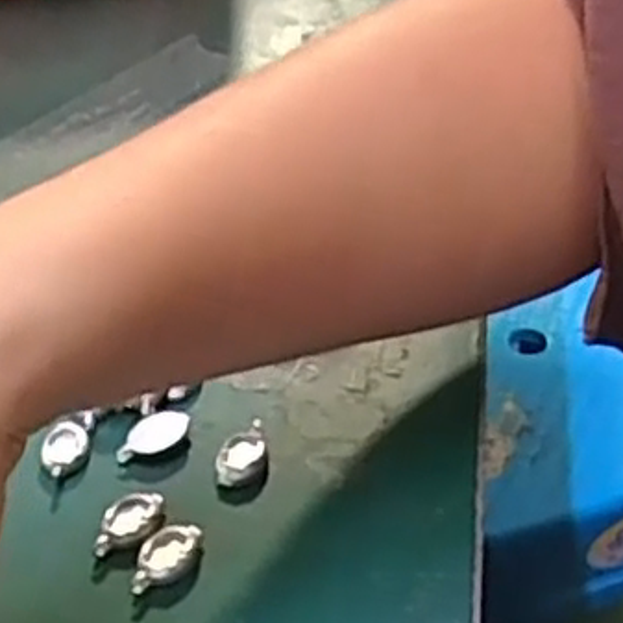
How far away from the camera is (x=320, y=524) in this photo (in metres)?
0.31

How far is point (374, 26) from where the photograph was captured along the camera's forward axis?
0.928ft

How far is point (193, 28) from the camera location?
1.806 feet

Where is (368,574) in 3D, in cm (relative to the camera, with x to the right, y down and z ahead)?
(1.4, 6.6, 29.4)

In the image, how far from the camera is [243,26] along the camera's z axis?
551 mm

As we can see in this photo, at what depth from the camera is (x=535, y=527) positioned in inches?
24.91

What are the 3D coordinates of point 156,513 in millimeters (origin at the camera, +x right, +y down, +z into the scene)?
(-42, 54, 307)

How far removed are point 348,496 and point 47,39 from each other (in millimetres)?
334

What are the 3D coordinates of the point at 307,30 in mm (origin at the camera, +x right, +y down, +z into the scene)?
(-2, -133, 541)

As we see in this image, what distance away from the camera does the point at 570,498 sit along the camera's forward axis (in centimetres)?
64.3

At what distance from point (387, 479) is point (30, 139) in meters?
0.24

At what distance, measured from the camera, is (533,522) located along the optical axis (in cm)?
63.3

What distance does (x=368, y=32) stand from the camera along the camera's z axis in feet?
0.92

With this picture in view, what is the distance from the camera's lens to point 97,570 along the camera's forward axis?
29.8 cm
